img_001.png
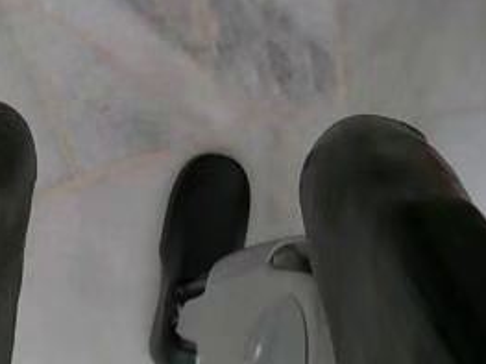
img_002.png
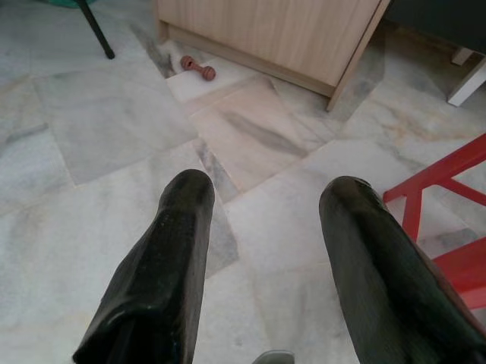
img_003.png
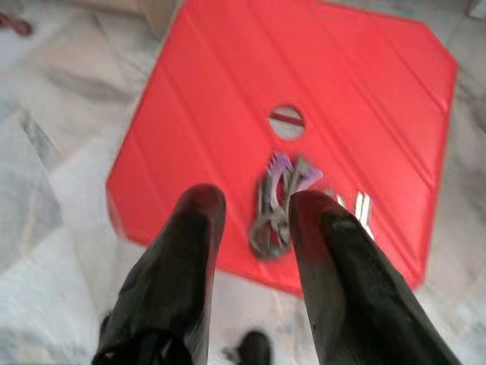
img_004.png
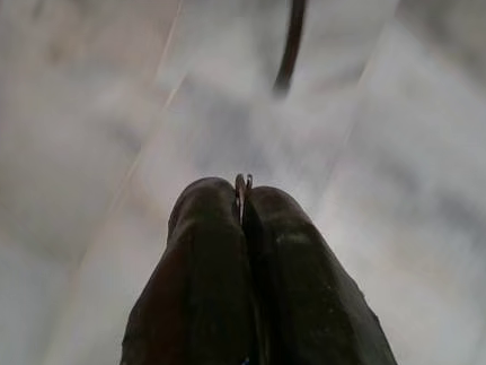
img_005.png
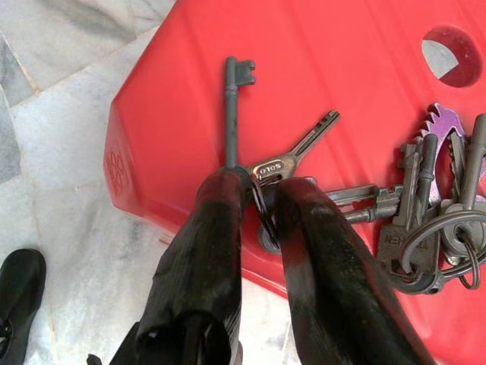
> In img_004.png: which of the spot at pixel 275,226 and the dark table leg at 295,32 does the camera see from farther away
Depth comparison of the spot at pixel 275,226 and the dark table leg at 295,32: the farther is the dark table leg at 295,32.
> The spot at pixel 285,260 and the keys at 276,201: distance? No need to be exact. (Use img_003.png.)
The spot at pixel 285,260 and the keys at 276,201 are 0.04 metres apart.
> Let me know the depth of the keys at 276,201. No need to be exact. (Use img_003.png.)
The estimated depth of the keys at 276,201 from the camera is 0.24 metres.
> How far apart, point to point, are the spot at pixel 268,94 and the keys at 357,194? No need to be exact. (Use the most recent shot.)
The straight-line distance between the spot at pixel 268,94 and the keys at 357,194 is 0.06 metres.
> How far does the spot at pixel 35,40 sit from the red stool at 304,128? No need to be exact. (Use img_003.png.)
Measured in 3D, the distance from the red stool at 304,128 to the spot at pixel 35,40 is 0.92 metres.
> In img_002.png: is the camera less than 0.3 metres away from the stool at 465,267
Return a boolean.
False
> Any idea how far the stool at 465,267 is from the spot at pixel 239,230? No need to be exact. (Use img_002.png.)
The real-world distance between the stool at 465,267 and the spot at pixel 239,230 is approximately 0.42 metres.
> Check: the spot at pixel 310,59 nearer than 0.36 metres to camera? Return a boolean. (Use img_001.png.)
False
